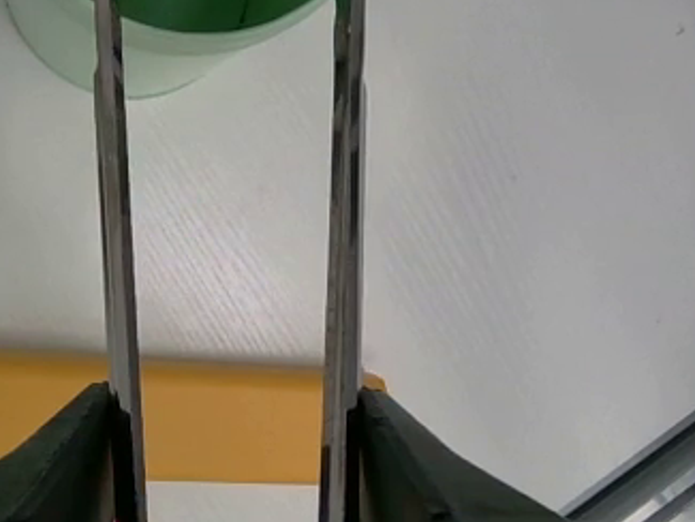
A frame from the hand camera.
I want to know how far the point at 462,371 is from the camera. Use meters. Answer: 0.425 m from the camera.
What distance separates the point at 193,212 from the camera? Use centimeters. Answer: Its depth is about 36.9 cm.
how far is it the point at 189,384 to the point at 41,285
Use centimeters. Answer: Close to 7.7 cm.
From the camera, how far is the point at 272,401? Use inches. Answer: Looks like 14.3 in.
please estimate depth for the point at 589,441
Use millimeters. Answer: I'd say 457 mm.
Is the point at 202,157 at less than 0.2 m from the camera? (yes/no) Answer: No
